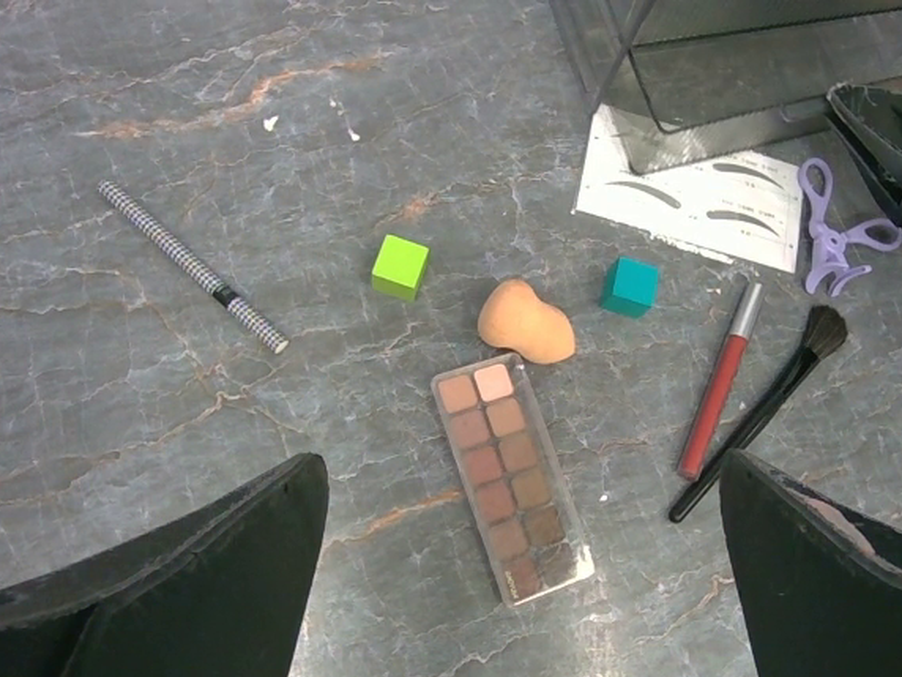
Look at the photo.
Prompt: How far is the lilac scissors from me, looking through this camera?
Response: 0.441 meters.

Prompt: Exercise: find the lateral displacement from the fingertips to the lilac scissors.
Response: 0.200 meters right.

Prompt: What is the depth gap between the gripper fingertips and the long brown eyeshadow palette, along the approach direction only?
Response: 0.098 meters.

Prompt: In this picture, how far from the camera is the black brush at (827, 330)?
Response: 0.430 meters.

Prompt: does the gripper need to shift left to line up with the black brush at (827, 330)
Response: No.

